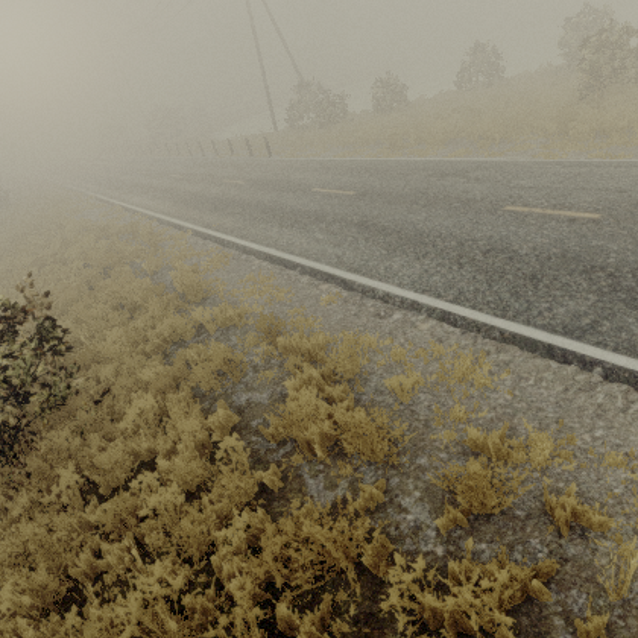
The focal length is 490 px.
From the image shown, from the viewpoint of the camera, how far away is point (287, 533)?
4.40 m

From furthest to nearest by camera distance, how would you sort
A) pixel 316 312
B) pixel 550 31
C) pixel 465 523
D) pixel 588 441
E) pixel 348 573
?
pixel 550 31 → pixel 316 312 → pixel 588 441 → pixel 465 523 → pixel 348 573

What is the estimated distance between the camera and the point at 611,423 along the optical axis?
5041mm

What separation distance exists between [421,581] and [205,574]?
2.19 m

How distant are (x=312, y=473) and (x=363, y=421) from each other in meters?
1.02

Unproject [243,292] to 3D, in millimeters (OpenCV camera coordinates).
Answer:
(-1643, -565, 10613)

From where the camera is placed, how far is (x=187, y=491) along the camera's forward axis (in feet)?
19.6

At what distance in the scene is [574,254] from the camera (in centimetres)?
788

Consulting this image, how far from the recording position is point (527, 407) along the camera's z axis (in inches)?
217

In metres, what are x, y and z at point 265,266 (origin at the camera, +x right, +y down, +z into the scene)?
(-1.30, -1.24, 11.71)

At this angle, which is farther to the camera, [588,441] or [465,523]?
[588,441]

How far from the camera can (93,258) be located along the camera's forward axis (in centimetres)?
1493

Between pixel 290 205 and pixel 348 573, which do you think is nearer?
pixel 348 573

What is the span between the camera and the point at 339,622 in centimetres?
397

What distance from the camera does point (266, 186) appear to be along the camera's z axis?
18601 mm

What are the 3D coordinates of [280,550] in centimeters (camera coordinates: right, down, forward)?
(-36, 214, 441)

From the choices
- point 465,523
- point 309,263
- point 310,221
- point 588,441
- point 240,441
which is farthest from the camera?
point 310,221

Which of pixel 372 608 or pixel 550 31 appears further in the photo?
pixel 550 31

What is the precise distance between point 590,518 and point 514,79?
27.7 m

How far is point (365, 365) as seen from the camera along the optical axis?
23.2 feet

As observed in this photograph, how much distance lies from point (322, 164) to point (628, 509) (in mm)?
17727

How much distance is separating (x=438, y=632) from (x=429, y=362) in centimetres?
359

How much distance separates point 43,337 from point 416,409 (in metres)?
5.57
